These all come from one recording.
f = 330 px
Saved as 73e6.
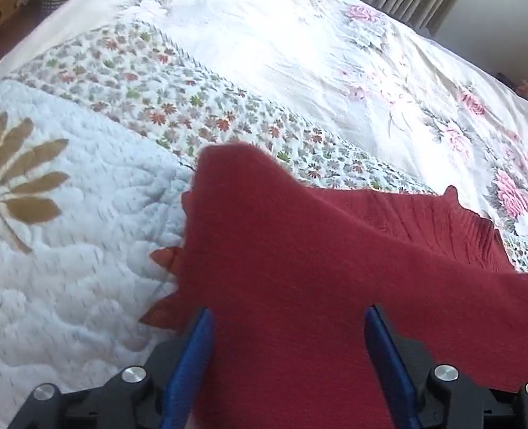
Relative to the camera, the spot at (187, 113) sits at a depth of 10.4 in.
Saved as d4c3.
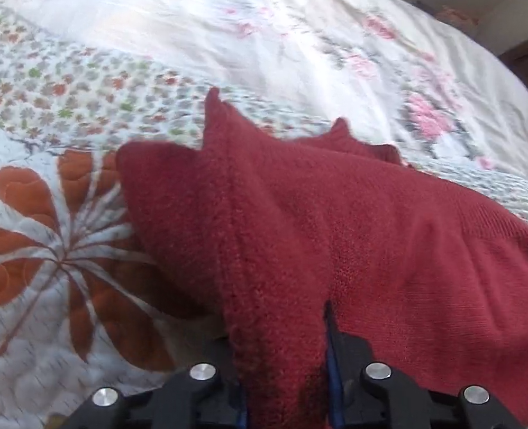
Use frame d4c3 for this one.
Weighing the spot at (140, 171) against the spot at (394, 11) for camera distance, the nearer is the spot at (140, 171).
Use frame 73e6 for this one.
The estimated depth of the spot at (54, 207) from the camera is 5.9 in.
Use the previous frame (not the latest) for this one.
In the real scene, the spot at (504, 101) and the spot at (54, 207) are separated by 45.8 in, point to point.
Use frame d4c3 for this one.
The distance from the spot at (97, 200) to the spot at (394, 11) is 39.6 in.
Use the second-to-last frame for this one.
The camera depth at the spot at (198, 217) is 6.3 in.
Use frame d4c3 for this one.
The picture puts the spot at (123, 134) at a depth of 9.4 in.
